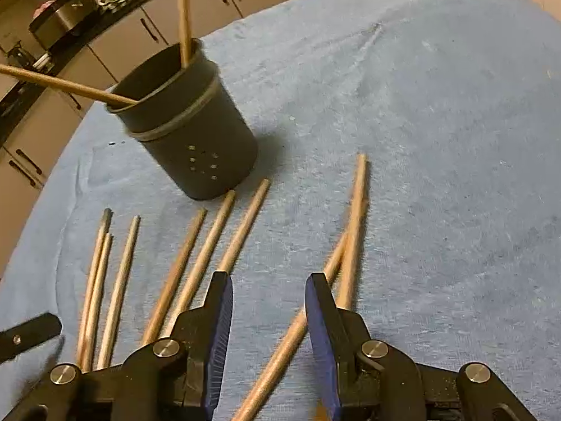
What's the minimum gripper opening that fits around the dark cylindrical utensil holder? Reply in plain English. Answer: Around 2.7 in across.
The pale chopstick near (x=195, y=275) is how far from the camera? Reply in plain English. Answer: Depth: 8.6 in.
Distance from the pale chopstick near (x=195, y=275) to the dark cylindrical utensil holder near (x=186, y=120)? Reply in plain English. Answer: It comes to 4.0 in.
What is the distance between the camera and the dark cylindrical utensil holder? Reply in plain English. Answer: 8.4 in, roughly.
